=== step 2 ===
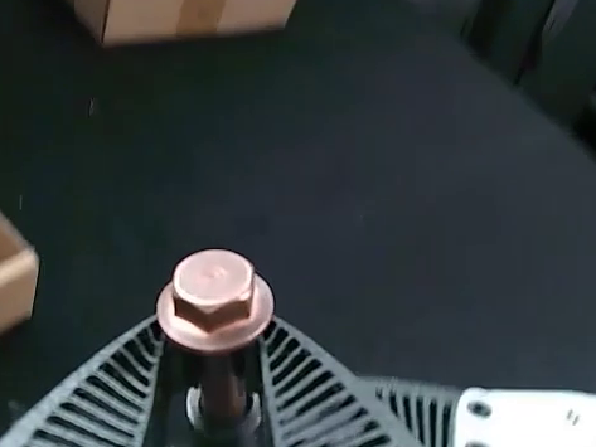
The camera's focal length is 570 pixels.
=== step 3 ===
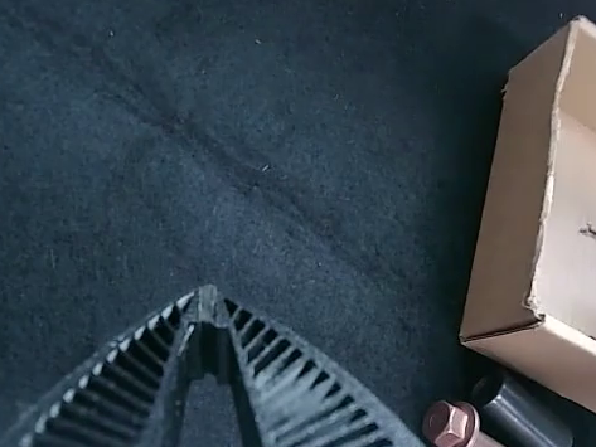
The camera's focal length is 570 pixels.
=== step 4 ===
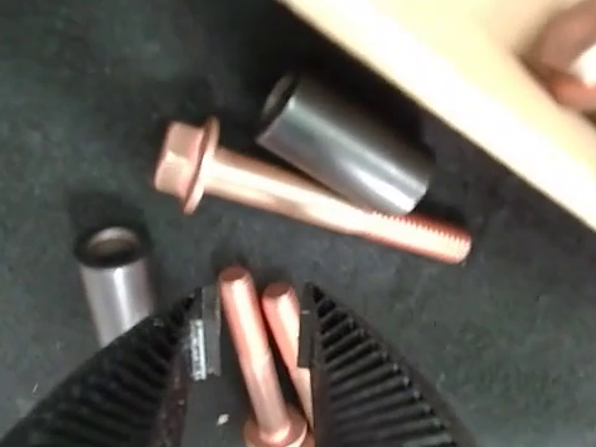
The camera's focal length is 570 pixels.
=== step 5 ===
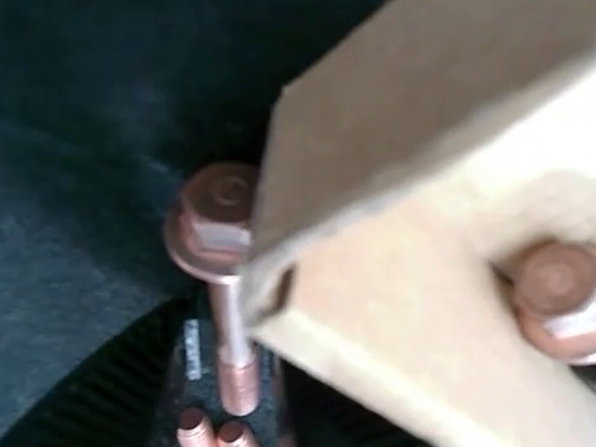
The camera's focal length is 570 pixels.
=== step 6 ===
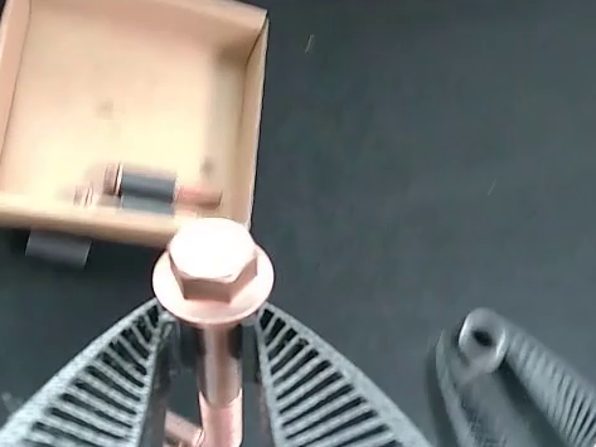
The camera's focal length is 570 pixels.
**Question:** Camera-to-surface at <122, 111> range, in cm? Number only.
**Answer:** 38.1

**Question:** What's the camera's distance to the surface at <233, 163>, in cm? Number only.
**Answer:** 39.7

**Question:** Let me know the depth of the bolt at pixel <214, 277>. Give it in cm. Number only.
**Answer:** 10.3

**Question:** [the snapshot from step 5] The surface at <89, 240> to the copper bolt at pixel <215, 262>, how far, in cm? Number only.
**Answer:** 3.3

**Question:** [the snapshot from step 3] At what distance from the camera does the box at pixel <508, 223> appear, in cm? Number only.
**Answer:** 22.7

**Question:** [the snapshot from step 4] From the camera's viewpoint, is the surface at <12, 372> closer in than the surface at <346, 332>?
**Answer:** nope

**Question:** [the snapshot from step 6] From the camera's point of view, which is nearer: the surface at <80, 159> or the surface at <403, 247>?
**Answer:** surface at <80, 159>

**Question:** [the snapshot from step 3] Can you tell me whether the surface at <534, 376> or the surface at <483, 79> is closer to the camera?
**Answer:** surface at <534, 376>

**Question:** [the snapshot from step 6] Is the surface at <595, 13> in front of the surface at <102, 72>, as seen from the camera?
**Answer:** nope

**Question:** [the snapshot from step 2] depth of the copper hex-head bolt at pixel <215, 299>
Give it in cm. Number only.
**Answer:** 10.3

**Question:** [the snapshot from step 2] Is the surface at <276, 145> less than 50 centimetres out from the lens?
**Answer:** yep

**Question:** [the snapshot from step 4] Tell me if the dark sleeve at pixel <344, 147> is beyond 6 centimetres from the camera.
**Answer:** yep

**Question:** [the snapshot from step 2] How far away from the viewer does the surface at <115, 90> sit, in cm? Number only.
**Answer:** 36.3

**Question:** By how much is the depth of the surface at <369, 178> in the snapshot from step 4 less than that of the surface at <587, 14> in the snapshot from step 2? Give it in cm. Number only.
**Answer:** 76.6

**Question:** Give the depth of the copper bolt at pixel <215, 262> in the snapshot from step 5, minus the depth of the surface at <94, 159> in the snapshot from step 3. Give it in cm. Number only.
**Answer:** -8.4

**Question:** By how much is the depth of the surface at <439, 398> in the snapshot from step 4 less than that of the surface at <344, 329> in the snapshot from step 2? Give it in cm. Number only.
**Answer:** 22.9

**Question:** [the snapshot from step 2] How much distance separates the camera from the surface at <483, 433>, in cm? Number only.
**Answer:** 12.1

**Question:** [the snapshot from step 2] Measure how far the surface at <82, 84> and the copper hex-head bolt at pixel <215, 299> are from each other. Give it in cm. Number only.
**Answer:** 29.5

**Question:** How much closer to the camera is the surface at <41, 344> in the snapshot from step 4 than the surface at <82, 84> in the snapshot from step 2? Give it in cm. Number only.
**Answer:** 18.4

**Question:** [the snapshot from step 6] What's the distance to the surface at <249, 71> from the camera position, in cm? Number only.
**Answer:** 40.8

